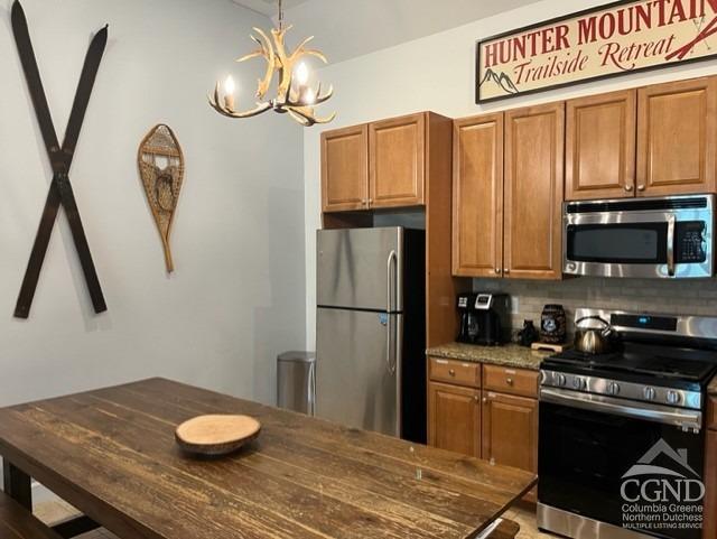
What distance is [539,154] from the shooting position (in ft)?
9.95

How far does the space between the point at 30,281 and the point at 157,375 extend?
1.04 metres

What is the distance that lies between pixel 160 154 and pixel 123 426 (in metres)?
2.10

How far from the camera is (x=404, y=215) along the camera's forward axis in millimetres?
3904

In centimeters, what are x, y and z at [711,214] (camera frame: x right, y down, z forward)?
(165, -26, 246)

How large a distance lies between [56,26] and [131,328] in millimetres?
1846

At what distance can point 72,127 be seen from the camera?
3086 mm

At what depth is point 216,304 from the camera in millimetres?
3938

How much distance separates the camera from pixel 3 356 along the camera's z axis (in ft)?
9.43

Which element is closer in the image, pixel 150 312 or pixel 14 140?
pixel 14 140

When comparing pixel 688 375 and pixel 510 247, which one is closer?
pixel 688 375

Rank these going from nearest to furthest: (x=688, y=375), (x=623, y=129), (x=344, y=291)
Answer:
1. (x=688, y=375)
2. (x=623, y=129)
3. (x=344, y=291)

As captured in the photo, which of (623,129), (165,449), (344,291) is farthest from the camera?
(344,291)

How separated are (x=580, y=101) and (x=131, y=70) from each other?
2.75 metres

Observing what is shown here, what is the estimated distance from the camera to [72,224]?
3088 mm

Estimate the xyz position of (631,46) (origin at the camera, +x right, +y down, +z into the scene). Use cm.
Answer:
(154, -125, 297)

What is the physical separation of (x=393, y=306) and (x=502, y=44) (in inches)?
73.0

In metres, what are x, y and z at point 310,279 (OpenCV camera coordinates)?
(-0.42, 0.09, 4.65)

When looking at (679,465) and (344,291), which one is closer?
(679,465)

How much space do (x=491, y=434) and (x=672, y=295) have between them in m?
1.26

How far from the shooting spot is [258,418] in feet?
7.00

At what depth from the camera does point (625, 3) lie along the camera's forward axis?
296 centimetres

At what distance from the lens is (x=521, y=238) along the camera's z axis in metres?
3.12
